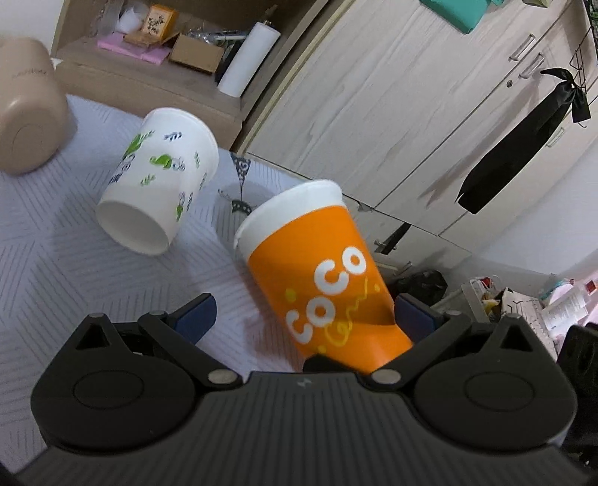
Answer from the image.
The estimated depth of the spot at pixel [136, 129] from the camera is 217 mm.
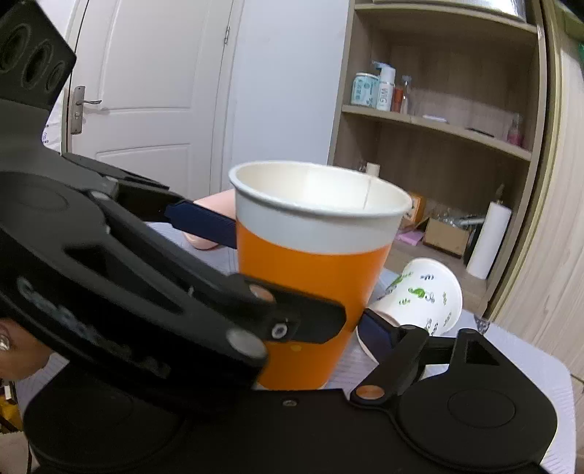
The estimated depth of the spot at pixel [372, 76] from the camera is 528 mm.
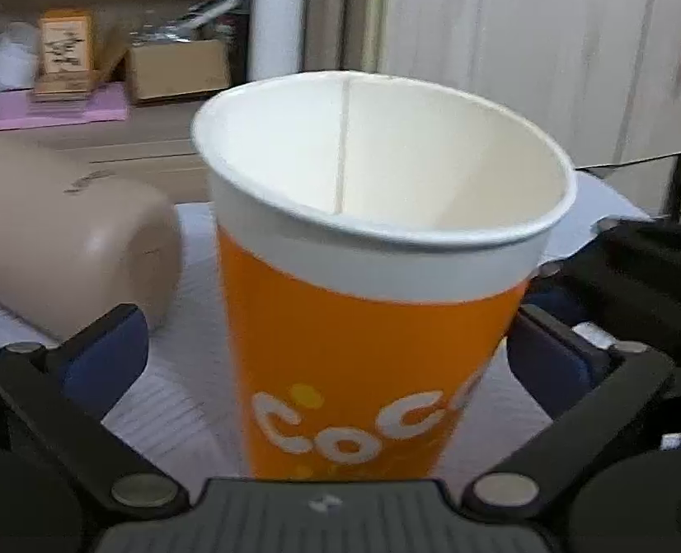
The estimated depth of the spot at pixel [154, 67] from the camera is 665 mm.
